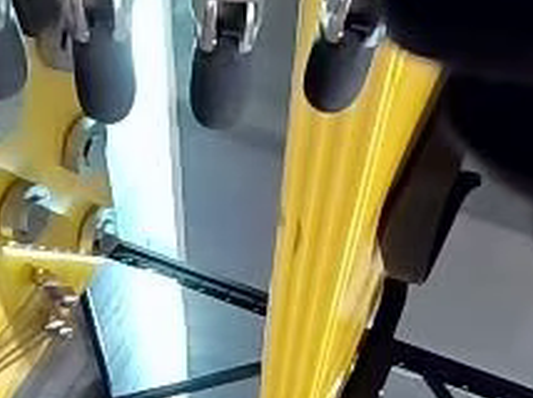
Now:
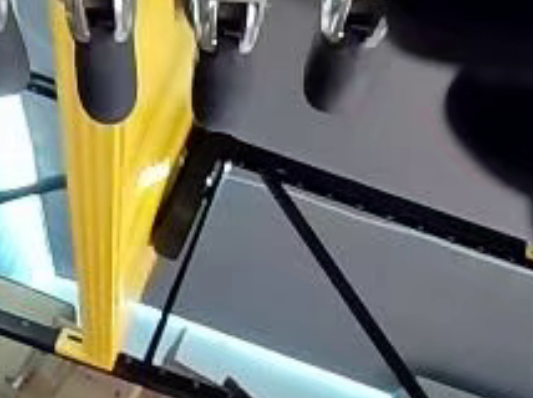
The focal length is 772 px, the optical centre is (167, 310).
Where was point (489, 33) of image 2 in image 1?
on the gripper
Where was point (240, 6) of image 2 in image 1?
on the gripper
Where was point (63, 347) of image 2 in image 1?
out of view
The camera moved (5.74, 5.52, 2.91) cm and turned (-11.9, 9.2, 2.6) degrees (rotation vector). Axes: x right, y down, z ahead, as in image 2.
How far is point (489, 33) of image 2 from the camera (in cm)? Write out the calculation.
In image 1: it moves with the camera, so can't triangulate
Depth ≈ 5.9 cm
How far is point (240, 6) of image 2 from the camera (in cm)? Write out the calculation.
In image 1: it moves with the camera, so can't triangulate
Depth ≈ 15.0 cm
